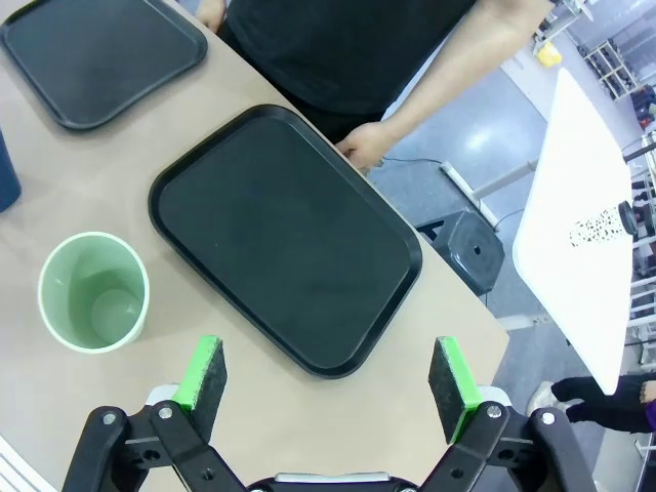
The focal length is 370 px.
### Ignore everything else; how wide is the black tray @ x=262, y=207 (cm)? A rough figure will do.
Around 34 cm across.

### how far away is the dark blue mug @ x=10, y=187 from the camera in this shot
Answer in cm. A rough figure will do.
About 31 cm from the camera.

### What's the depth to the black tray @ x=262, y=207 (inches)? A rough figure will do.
Approximately 18 in.

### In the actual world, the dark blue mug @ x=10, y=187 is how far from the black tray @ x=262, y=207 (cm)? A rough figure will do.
My estimate is 32 cm.

